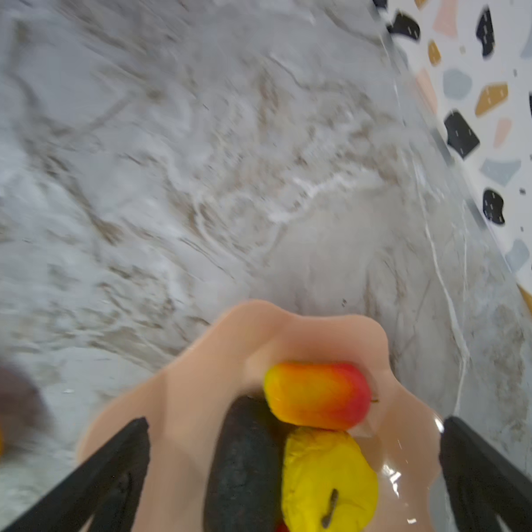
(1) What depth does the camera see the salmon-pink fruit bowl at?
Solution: 209 mm
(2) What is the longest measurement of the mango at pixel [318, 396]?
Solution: 73 mm
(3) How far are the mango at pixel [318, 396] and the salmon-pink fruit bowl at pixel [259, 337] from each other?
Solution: 54 mm
